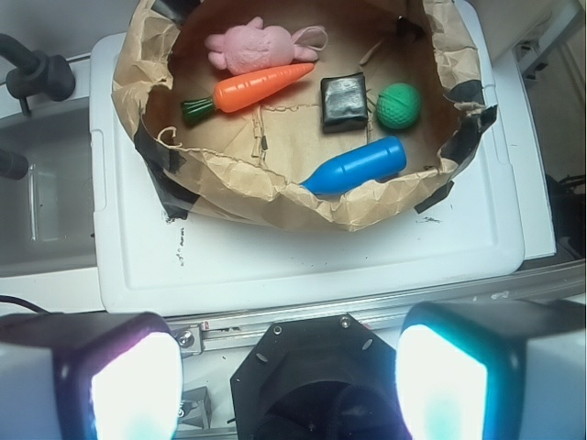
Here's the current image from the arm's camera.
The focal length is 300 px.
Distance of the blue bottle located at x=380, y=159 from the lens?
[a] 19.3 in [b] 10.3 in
b
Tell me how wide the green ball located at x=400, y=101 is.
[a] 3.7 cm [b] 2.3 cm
a
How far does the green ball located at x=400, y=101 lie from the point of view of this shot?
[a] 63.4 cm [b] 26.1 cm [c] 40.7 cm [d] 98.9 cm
b
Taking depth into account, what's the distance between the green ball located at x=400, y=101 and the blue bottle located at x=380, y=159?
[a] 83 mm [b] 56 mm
b
